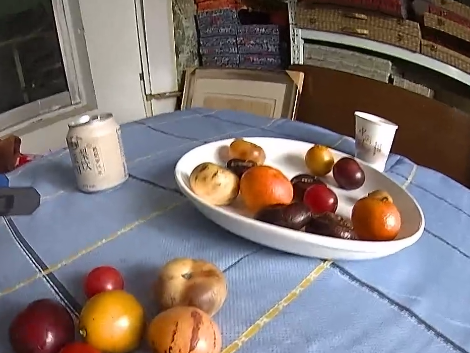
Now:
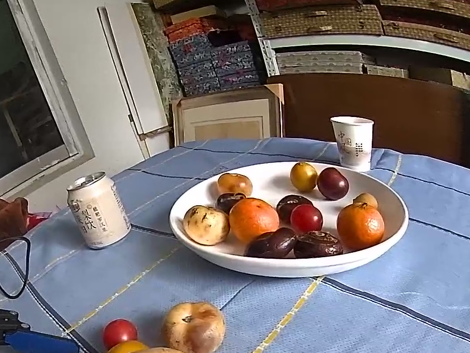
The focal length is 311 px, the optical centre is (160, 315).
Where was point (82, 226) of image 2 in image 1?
[77, 166]
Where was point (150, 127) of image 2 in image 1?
[159, 89]
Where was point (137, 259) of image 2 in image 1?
[131, 208]
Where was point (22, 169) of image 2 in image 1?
[21, 110]
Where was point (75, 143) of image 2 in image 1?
[79, 92]
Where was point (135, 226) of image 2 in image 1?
[132, 176]
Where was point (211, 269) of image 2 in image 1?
[212, 231]
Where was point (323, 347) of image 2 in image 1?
[326, 334]
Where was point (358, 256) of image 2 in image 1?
[372, 248]
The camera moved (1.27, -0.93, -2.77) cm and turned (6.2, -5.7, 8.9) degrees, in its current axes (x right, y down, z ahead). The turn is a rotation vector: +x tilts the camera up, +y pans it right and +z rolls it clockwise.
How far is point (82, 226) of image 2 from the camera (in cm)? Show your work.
In image 1: (77, 166)
Lens distortion: too large to triangulate
Depth by eye ≈ 37.9 cm
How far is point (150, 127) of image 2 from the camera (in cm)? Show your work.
In image 1: (159, 89)
Lens distortion: too large to triangulate
Depth by eye ≈ 148.4 cm
